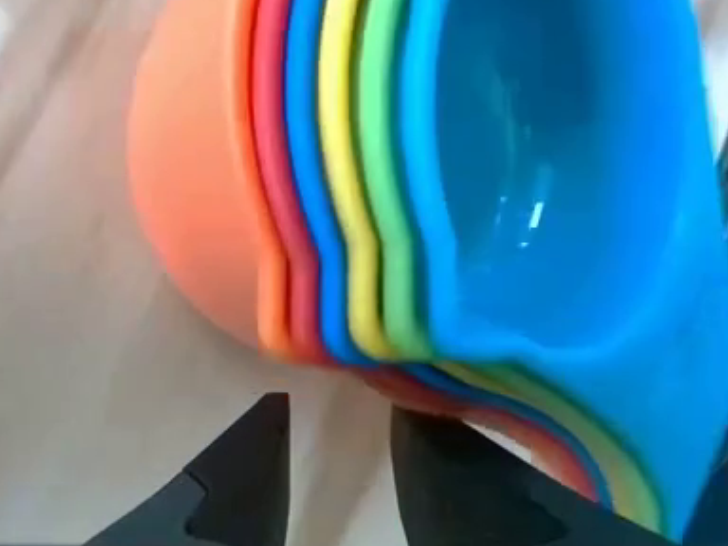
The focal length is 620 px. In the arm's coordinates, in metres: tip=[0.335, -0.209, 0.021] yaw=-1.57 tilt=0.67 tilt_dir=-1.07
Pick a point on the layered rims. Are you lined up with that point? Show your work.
Layered rims: at (317, 340)
Where the gripper would land if lowered vertically: (261, 399)
Offset right in the image ≈ -0.028 m, after correcting for the viewing angle (in raw pixels, the point is right of the landing spot)
Offset up in the image ≈ 0.018 m
Image right, in the arm's axes = (cos(yaw), sin(yaw)) = (cos(-1.57), sin(-1.57)) = (0.001, -1.000)
Image up, in the arm's axes = (-sin(yaw), cos(yaw)) = (1.000, 0.001)
Move = offset right × image right + offset up × image up = -0.028 × (0.001, -1.000) + 0.018 × (1.000, 0.001) = (0.018, 0.028) m
Goal = tip + move = (0.335, -0.209) + (0.018, 0.028) = (0.353, -0.181) m
Distance to move = √(0.018² + 0.028²) = 0.033 m
Lined up (within 0.02 m)? 0.033 ≥ 0.02, so no
